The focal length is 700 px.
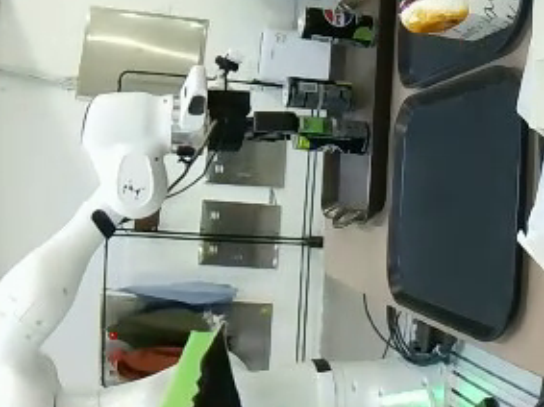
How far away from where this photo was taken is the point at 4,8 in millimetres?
3447

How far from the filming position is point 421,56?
797mm

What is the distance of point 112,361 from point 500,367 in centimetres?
277.3

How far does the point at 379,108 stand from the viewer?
3.006ft

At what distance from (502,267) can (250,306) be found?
2.76 meters

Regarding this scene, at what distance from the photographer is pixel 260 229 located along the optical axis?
3.27 metres

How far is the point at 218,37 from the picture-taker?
347.3cm

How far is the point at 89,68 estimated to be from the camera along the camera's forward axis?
137.45 inches

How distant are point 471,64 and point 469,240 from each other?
17.9 cm

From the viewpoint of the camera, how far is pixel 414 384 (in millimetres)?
906

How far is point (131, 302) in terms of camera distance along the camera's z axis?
3293mm

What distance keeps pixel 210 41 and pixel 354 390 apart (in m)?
2.82

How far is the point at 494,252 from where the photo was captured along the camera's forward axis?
0.60 meters

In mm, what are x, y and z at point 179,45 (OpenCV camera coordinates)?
(-483, -794, 3489)

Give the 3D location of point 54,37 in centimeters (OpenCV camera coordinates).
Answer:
(-114.5, -83.2, 346.1)

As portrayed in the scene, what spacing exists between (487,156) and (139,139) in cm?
51.9

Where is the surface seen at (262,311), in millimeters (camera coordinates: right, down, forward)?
(-54, 514, 3305)

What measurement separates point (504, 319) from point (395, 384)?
36.0cm
